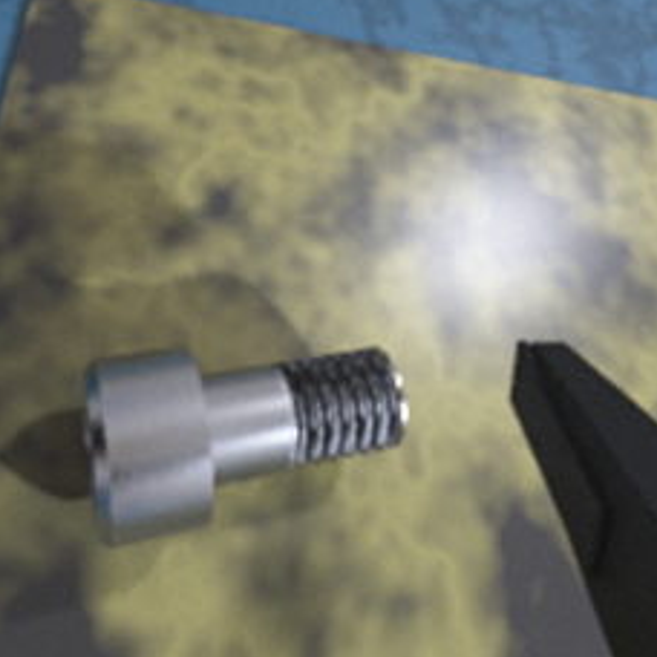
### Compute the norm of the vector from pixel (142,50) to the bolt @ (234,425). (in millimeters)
Straight line: 101 mm.

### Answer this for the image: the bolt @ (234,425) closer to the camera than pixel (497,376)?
Yes

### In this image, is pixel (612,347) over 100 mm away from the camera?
Yes

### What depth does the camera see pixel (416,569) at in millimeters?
Somewhere near 165 mm.

